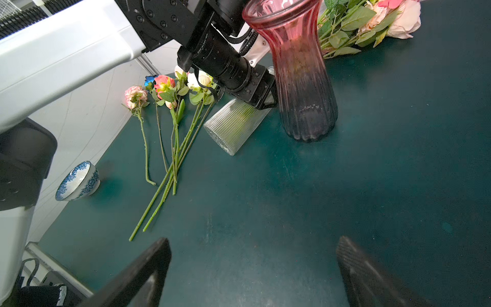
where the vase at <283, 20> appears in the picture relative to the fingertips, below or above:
above
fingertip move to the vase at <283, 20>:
3.3cm right / 12.1cm up / 15.8cm forward
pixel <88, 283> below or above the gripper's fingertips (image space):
below
